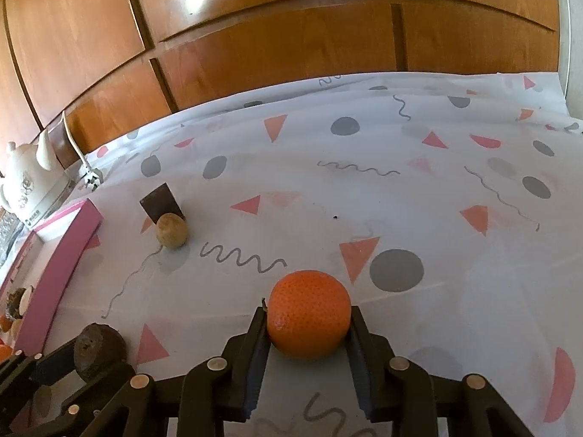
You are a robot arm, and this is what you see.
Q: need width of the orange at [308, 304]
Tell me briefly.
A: I'd say 3 cm.
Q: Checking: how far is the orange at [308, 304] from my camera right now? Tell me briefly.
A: About 10 cm from the camera.
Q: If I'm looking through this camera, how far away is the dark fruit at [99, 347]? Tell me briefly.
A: Somewhere near 11 cm.
